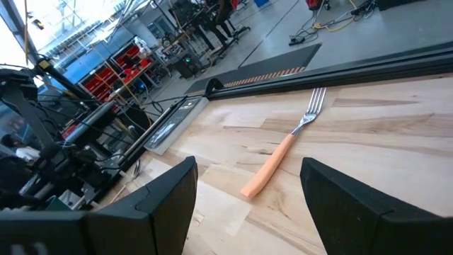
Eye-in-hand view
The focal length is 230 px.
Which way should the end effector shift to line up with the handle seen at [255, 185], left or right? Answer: right
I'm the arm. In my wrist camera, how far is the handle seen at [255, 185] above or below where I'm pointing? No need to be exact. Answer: down: 12 cm
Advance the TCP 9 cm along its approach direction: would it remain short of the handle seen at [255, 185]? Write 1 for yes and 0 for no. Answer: 1
